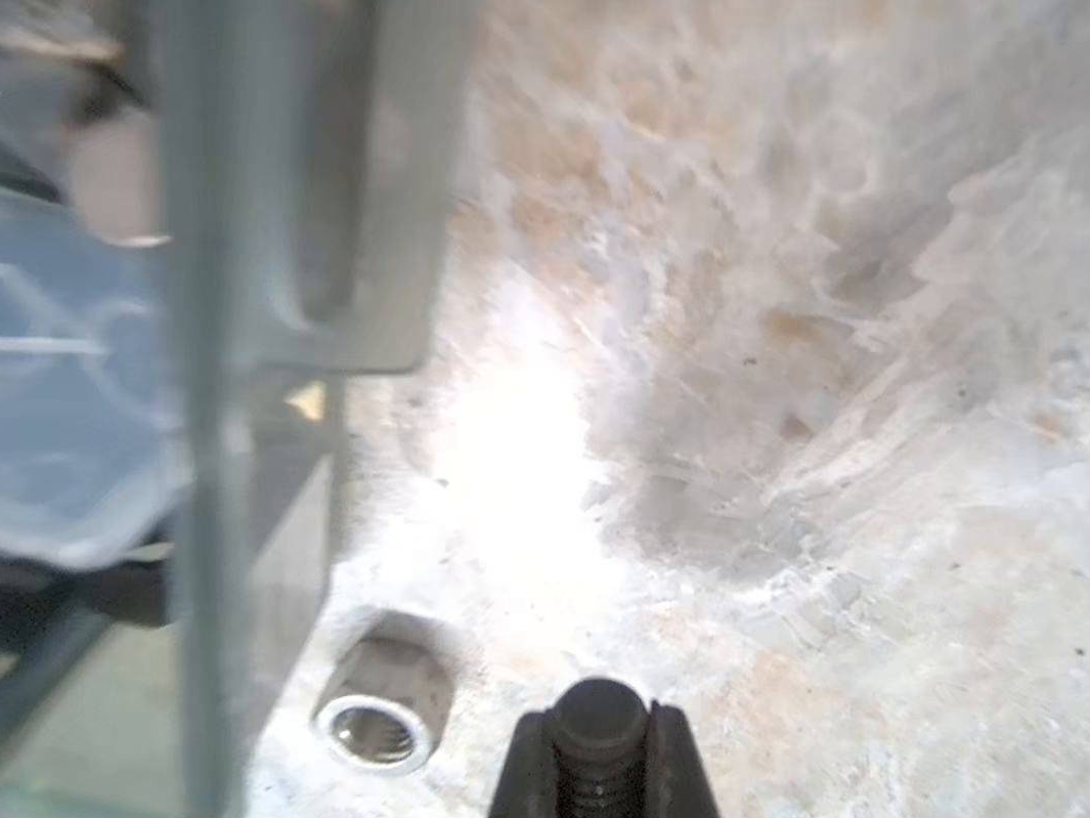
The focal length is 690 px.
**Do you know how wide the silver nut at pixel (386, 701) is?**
about 0.9 in

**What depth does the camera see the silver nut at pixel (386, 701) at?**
about 5.2 in

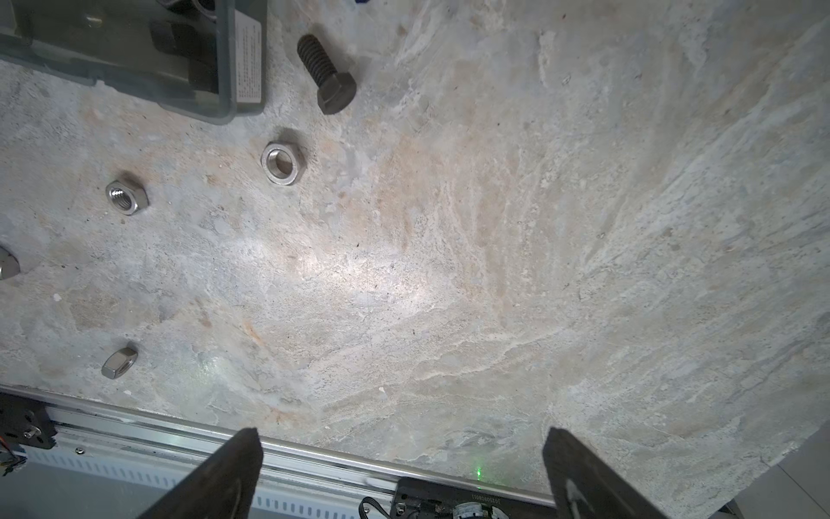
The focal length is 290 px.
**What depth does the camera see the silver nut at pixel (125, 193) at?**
about 8.0 in

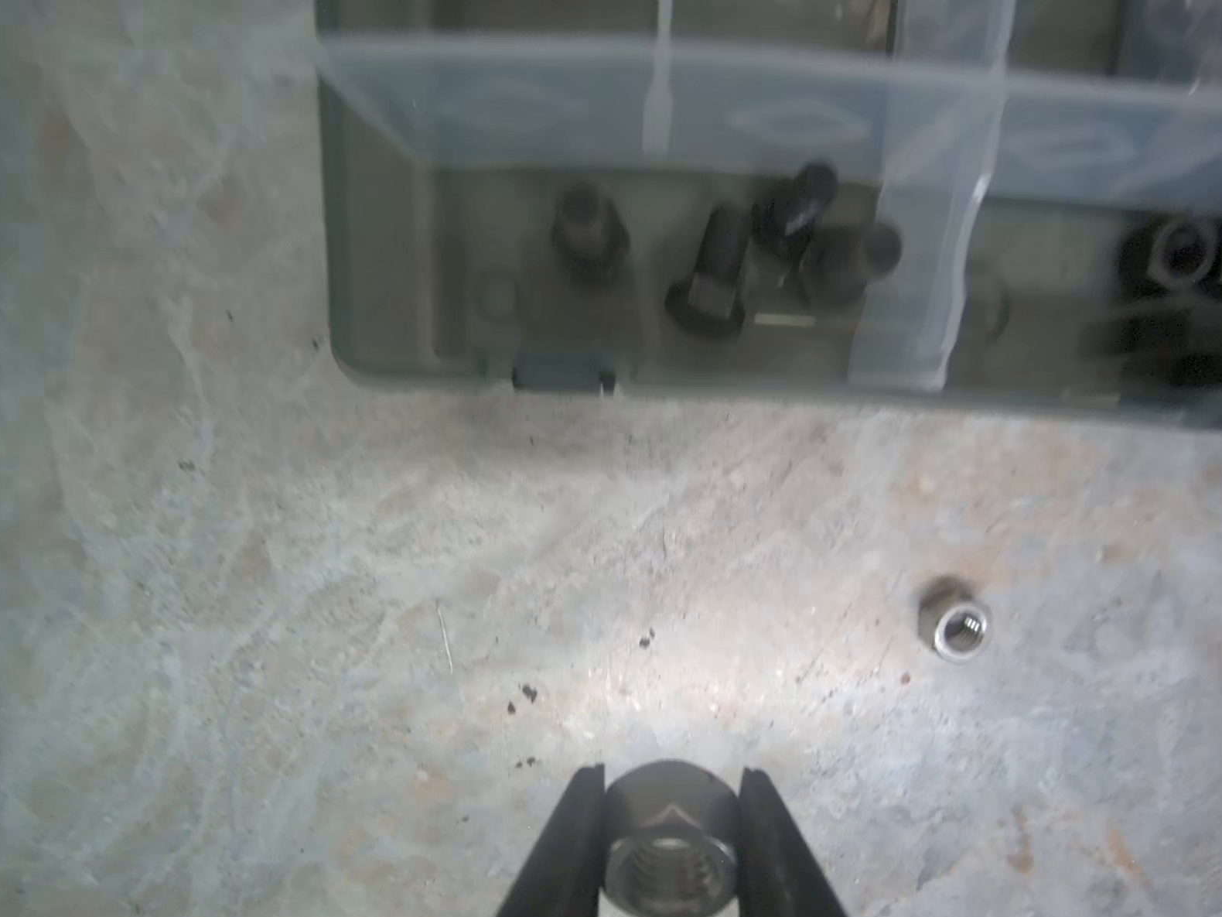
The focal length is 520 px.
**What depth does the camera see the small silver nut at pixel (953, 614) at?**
about 7.5 in

